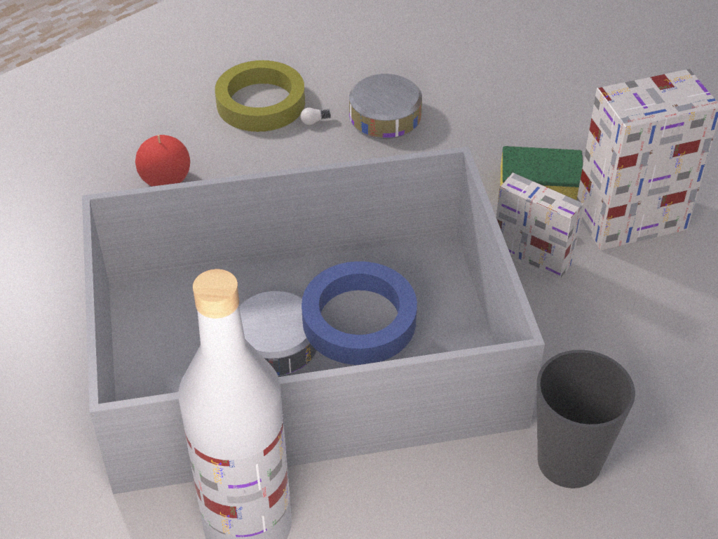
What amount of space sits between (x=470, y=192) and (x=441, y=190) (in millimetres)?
46

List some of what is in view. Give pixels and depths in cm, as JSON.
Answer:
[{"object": "bulb", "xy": [314, 115], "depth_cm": 136.5}]

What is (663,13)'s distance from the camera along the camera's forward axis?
153.0 centimetres

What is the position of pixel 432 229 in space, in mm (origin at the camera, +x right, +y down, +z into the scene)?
(77, -42, 1232)

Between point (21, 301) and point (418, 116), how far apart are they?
0.492 metres

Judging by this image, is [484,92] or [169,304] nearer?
[169,304]

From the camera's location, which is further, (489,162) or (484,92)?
(484,92)

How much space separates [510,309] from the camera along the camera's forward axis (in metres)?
1.062

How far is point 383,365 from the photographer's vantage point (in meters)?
0.975

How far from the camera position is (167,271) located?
1204mm

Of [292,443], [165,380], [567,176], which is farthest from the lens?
[567,176]

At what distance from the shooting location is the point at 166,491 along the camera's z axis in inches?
40.64

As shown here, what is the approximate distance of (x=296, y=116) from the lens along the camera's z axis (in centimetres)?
138.2

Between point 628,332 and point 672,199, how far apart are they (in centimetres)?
15.5

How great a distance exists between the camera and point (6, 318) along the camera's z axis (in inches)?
46.13

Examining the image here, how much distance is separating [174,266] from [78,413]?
7.46 inches

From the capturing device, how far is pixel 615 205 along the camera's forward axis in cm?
118.8

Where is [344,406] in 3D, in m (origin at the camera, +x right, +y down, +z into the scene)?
(-0.012, 0.117, 1.001)
